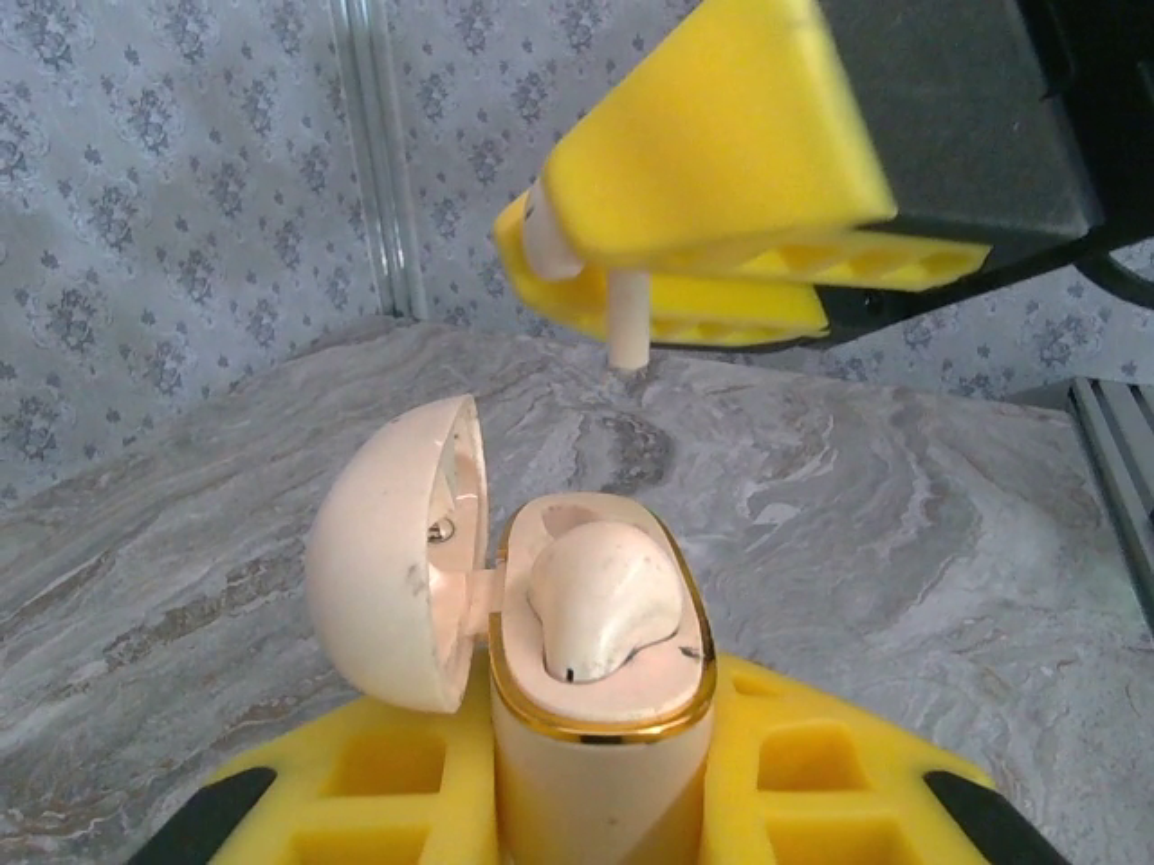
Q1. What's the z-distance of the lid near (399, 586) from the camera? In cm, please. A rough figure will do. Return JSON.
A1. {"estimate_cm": 7}

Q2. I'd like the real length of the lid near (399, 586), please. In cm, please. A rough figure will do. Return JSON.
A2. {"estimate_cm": 3}

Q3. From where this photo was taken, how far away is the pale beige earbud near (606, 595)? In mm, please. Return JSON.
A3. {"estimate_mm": 70}

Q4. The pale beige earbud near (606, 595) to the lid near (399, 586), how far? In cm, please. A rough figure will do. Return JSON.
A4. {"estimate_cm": 2}

